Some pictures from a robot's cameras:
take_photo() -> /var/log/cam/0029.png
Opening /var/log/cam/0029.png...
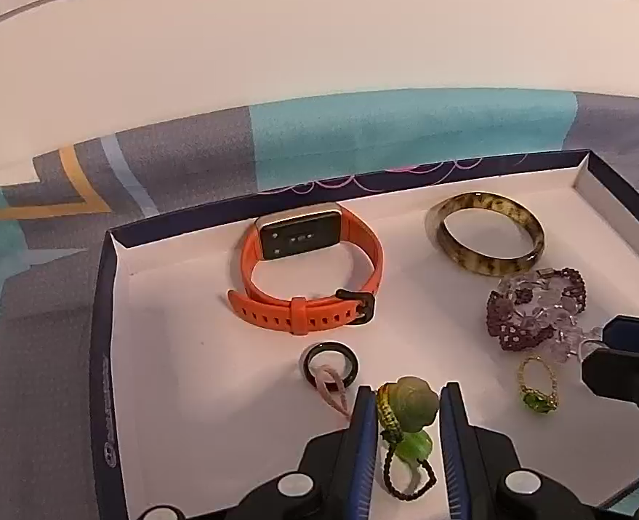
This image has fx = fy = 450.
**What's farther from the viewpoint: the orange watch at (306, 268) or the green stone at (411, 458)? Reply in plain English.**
Measured from the camera, the farther of the orange watch at (306, 268) and the green stone at (411, 458) is the orange watch.

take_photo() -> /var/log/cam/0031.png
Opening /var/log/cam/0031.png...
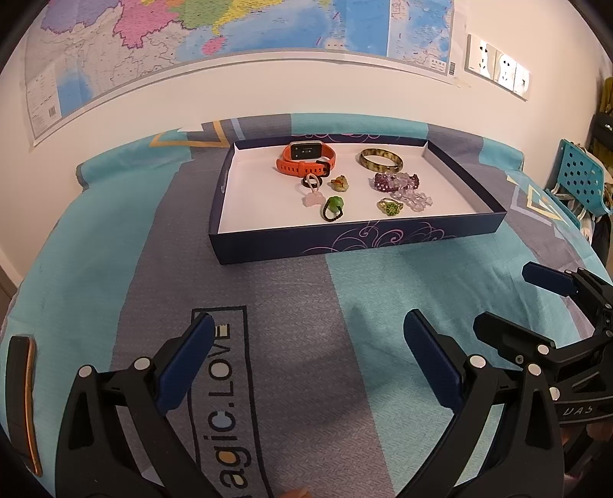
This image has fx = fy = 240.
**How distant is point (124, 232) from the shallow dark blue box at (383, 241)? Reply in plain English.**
As the crow flies, the shallow dark blue box at (383, 241) to point (124, 232) is 26.2 cm.

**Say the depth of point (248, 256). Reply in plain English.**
The distance between the lens and point (248, 256) is 17.2 cm.

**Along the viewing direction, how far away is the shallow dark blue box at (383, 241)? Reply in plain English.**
The distance from the camera to the shallow dark blue box at (383, 241) is 18.6 cm.

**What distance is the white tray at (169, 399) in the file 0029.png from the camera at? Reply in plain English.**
Along the camera's viewing axis, the white tray at (169, 399) in the file 0029.png is 17.0 cm out.

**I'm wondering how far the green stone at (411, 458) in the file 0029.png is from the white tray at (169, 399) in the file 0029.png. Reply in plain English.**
The distance of the white tray at (169, 399) in the file 0029.png from the green stone at (411, 458) in the file 0029.png is about 9.9 cm.

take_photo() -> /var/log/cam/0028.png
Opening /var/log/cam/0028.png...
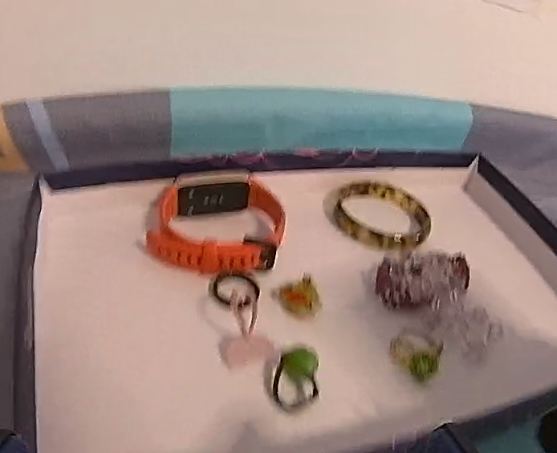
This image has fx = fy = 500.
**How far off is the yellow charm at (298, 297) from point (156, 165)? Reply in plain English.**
From point (156, 165) to the yellow charm at (298, 297) it is 10.9 cm.

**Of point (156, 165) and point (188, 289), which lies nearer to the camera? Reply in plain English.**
Between point (156, 165) and point (188, 289), the one that comes first in depth is point (188, 289).

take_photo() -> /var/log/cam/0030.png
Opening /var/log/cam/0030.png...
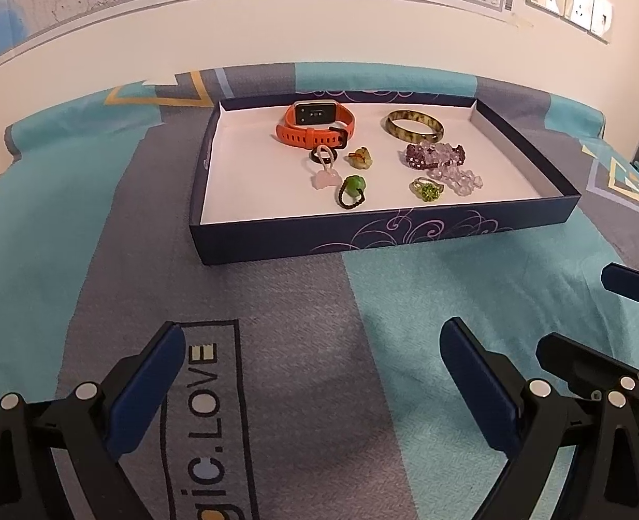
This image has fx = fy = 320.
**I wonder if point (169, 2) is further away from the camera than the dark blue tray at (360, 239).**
yes

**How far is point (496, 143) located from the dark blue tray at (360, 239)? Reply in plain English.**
Going straight from point (496, 143) to the dark blue tray at (360, 239) covers 23.2 cm.

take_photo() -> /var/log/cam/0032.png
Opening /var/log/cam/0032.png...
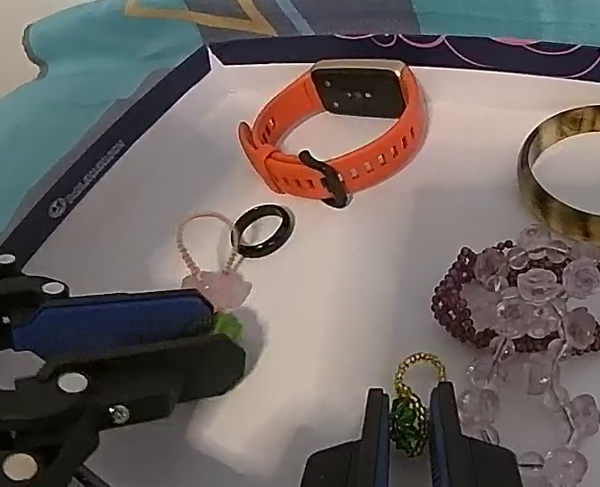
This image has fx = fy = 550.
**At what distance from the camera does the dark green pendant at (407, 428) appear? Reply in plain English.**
The image puts the dark green pendant at (407, 428) at a depth of 12.0 cm.

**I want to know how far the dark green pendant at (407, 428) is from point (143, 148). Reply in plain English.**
Point (143, 148) lies at a distance from the dark green pendant at (407, 428) of about 18.0 cm.

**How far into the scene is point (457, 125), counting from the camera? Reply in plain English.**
The depth of point (457, 125) is 19.4 cm.

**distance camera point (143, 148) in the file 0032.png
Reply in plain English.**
Relative to the camera, point (143, 148) in the file 0032.png sits at a depth of 24.4 cm.

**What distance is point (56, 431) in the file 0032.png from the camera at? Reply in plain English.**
The distance between the lens and point (56, 431) in the file 0032.png is 10.4 cm.

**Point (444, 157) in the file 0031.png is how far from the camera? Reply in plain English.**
In camera coordinates, point (444, 157) in the file 0031.png has a depth of 28.6 cm.

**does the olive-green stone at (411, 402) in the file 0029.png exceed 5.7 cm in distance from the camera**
yes

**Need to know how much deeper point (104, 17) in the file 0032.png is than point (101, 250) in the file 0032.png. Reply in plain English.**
Point (104, 17) in the file 0032.png is farther from the camera than point (101, 250) in the file 0032.png by 18.3 cm.

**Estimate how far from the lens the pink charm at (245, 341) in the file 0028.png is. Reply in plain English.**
The range from the camera to the pink charm at (245, 341) in the file 0028.png is 20.6 cm.

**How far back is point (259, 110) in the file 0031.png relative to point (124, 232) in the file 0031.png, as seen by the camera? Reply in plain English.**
Depth-wise, point (259, 110) in the file 0031.png exceeds point (124, 232) in the file 0031.png by 12.6 cm.

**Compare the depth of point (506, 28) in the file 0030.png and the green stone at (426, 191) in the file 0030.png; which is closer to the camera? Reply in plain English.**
Of point (506, 28) in the file 0030.png and the green stone at (426, 191) in the file 0030.png, nearest the camera position is the green stone at (426, 191) in the file 0030.png.

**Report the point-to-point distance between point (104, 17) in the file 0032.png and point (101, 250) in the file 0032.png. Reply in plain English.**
The real-world distance between point (104, 17) in the file 0032.png and point (101, 250) in the file 0032.png is approximately 27.3 cm.

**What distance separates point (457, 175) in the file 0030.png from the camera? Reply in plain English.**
From the lens, point (457, 175) in the file 0030.png is about 24.5 cm away.

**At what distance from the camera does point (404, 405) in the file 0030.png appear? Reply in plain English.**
The depth at point (404, 405) in the file 0030.png is 13.2 cm.

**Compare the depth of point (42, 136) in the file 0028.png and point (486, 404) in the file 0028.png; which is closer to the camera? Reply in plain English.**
From the camera's viewpoint, the closer of point (42, 136) in the file 0028.png and point (486, 404) in the file 0028.png is point (486, 404) in the file 0028.png.

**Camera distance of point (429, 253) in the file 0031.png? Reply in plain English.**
The camera is separated from point (429, 253) in the file 0031.png by 18.8 cm.

